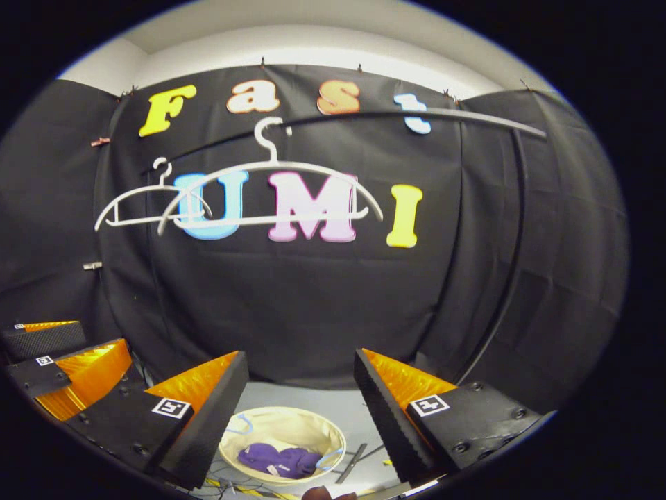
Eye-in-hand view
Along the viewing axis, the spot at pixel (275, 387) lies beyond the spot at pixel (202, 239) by 15.6 cm.
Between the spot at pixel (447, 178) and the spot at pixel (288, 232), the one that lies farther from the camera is the spot at pixel (447, 178).
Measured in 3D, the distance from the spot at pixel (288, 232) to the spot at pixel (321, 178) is 28.0 cm.
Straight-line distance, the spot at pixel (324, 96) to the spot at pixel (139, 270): 122.3 cm.
